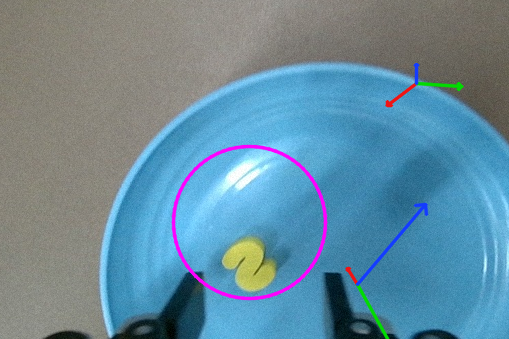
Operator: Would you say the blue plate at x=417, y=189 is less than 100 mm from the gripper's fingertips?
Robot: Yep.
